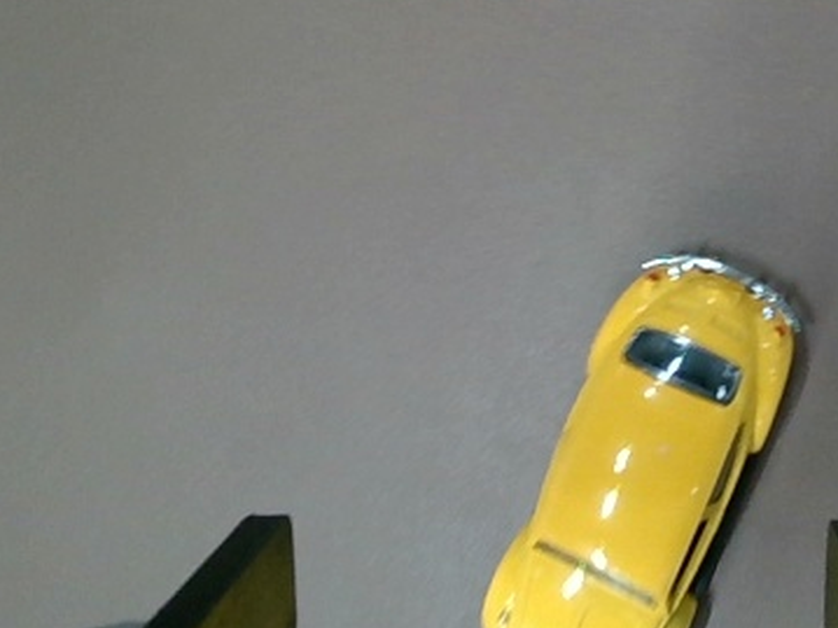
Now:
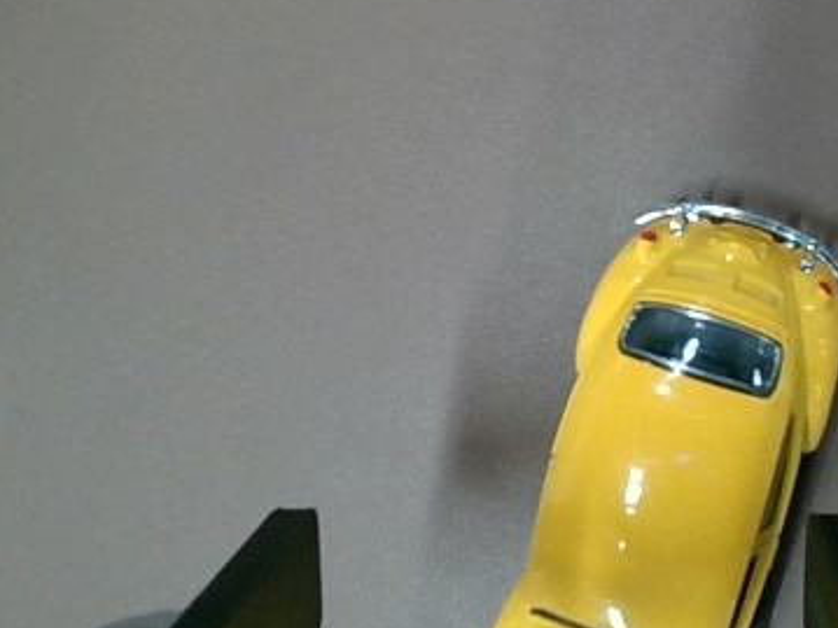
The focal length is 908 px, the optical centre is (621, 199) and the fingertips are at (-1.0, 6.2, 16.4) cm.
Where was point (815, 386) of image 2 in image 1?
[763, 403]
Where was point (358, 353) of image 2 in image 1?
[416, 339]
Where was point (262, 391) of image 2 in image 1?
[337, 360]
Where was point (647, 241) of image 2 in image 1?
[651, 281]
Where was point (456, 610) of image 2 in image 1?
[470, 546]
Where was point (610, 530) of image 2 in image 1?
[600, 492]
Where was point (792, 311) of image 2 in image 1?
[752, 346]
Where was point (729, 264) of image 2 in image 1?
[710, 306]
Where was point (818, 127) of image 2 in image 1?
[789, 209]
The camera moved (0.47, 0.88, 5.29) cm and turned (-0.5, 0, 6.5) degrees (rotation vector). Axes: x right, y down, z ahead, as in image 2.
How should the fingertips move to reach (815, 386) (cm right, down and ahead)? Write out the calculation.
In image 1: (763, 403)
Lens distortion: small
Corrected for the turn = (763, 403) rotated by (0.5, 0, -6.5) degrees = (784, 377)
Parallax in x = 784 − 815 = -31 px
Pixels from centre = 784 − 621 = 163 px
Depth = (focal length × move right − pixels from centre × move ahead) / parallax = (908 × 0.47 − 163 × 5.29) / (-31) = (426.76 − 862.27) / (-31) = -435.51 / (-31) = 14.0 cm
Right of the camera = (x − centre x) × depth / focal length = (815 − 621) × 14.0 / 908 = 3.0 cm
Down from the camera = (y − centre y) × depth / focal length = (386 − 199) × 14.0 / 908 = 2.9 cm
From the fingertips = (right, down, depth) − fingertips = (3.0, 2.9, 14.0) − (-1.0, 6.2, 16.4) = (4.0, -3.3, -2.4) cm
Between the fingers? no
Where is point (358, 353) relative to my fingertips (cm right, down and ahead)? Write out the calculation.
In image 1: (416, 339)
Lens distortion: small
Corrected for the turn = (416, 339) rotated by (0.5, 0, -6.5) degrees = (433, 353)
Parallax in x = 433 − 358 = 75 px
Pixels from centre = 433 − 621 = -188 px
Depth = (focal length × move right − pixels from centre × move ahead) / parallax = (908 × 0.47 − (-188) × 5.29) / 75 = (426.76 − (-994.52)) / 75 = 1421.28 / 75 = 19.0 cm
Right of the camera = (x − centre x) × depth / focal length = (358 − 621) × 19.0 / 908 = -5.5 cm
Down from the camera = (y − centre y) × depth / focal length = (353 − 199) × 19.0 / 908 = 3.2 cm
From the fingertips = (right, down, depth) − fingertips = (-5.5, 3.2, 19.0) − (-1.0, 6.2, 16.4) = (-4.5, -3.0, 2.6) cm
Between the fingers? no
